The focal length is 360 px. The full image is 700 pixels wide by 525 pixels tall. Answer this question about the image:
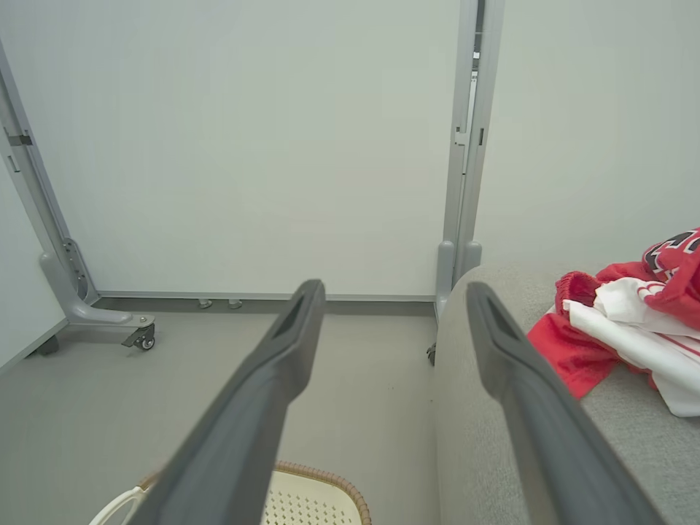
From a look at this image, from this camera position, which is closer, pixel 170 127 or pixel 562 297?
pixel 562 297

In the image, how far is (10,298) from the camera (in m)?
0.773

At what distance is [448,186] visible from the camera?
2.632ft

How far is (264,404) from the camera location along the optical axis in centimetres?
7.2

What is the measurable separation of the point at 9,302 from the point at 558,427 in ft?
3.369

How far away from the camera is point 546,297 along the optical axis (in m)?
0.409

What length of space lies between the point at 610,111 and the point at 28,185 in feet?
4.147

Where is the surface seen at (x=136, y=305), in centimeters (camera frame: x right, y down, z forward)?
(-61.1, 12.3, 107.2)

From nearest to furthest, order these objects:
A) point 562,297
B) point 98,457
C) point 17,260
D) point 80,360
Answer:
1. point 562,297
2. point 98,457
3. point 17,260
4. point 80,360

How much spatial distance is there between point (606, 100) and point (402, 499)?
841 millimetres

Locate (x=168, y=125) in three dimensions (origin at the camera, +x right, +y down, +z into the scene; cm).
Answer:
(-39.6, -30.2, 81.0)

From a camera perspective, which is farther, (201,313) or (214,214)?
(201,313)

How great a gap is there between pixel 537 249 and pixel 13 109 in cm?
122.6

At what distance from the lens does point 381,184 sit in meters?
0.817

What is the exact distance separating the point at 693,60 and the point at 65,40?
49.79 inches

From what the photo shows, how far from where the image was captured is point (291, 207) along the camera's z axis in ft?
2.844

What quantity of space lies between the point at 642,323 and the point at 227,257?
2.862 ft

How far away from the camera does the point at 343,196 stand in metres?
0.840

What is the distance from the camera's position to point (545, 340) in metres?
0.310

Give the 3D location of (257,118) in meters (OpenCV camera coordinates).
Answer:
(-0.199, -0.310, 0.785)

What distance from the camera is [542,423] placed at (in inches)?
2.45

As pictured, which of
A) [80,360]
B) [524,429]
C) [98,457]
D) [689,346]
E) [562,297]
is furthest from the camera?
[80,360]
